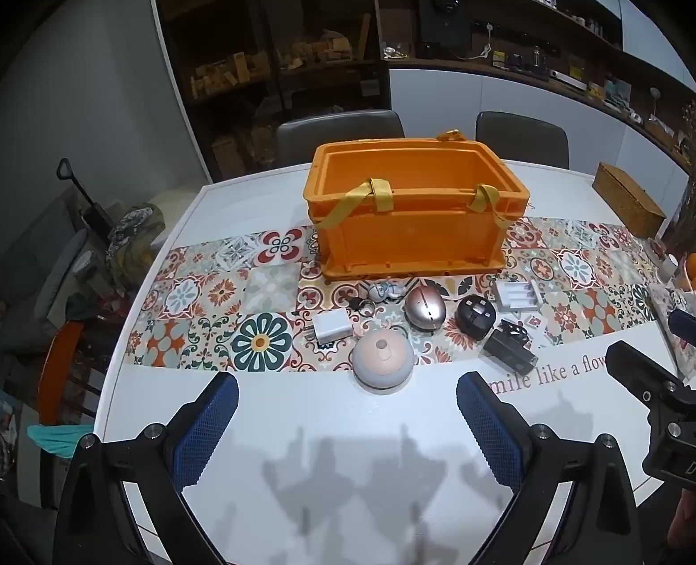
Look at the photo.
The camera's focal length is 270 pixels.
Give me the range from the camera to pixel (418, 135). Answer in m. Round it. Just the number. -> 0.99
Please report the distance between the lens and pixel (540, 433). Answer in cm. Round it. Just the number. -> 6
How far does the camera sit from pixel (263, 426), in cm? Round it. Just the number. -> 28
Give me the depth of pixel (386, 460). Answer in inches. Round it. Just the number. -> 10
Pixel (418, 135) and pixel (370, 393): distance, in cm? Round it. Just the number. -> 105
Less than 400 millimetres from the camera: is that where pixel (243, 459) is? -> Yes
